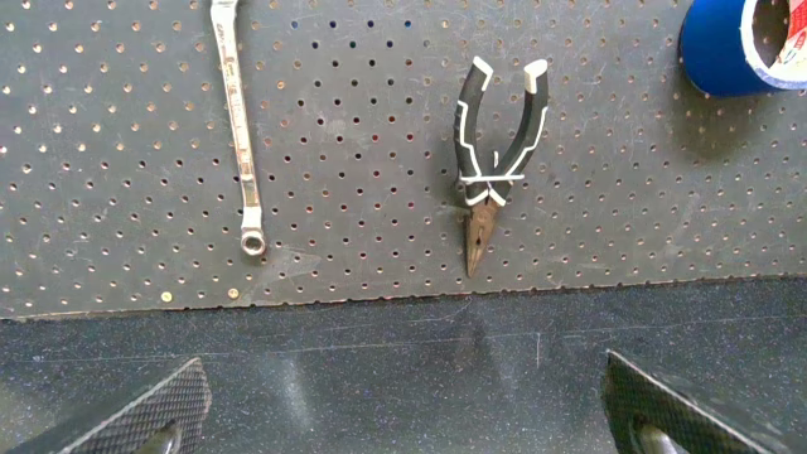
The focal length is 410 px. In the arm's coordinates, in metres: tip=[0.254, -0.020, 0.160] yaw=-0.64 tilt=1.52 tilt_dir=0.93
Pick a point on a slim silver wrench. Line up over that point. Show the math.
Slim silver wrench: at (237, 126)
Spot straight below the gripper: below the picture
Offset right in the picture ≈ -0.122 m
Offset up in the picture ≈ 0.207 m
Picture right, in the arm's axes = (cos(yaw), sin(yaw)) = (cos(-0.64), sin(-0.64)) = (0.802, -0.597)
Picture up, in the arm's axes = (-sin(yaw), cos(yaw)) = (0.597, 0.802)
Move = offset right * picture right + offset up * picture up = -0.122 * (0.802, -0.597) + 0.207 * (0.597, 0.802) = (0.026, 0.239) m
New position = tip + move = (0.254, -0.020) + (0.026, 0.239) = (0.280, 0.219) m
Distance to move = sqrt(0.026^2 + 0.239^2) = 0.240 m
Lined up already (within 0.02 m)? 0.240 >= 0.02, so no
